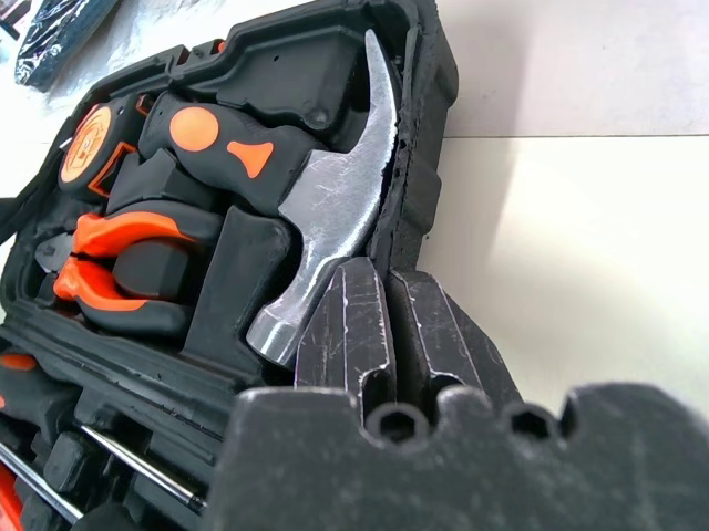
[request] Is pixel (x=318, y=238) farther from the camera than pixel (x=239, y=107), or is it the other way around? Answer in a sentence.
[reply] Measured from the camera, the farther of pixel (x=318, y=238) and pixel (x=239, y=107) is pixel (x=239, y=107).
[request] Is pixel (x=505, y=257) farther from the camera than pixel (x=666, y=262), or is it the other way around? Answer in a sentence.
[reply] Measured from the camera, the farther of pixel (x=505, y=257) and pixel (x=666, y=262) is pixel (x=505, y=257).
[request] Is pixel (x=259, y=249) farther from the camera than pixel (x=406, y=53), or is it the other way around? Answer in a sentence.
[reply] Measured from the camera, the farther of pixel (x=259, y=249) and pixel (x=406, y=53) is pixel (x=259, y=249).
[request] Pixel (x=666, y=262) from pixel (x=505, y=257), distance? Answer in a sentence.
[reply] The Euclidean distance from pixel (x=666, y=262) to pixel (x=505, y=257) measures 1.5 in.
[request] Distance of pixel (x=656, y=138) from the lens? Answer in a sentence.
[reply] By my estimate, pixel (x=656, y=138) is 4.5 in from the camera.
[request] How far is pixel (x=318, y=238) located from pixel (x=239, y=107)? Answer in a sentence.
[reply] Pixel (x=239, y=107) lies at a distance from pixel (x=318, y=238) of about 3.1 in.
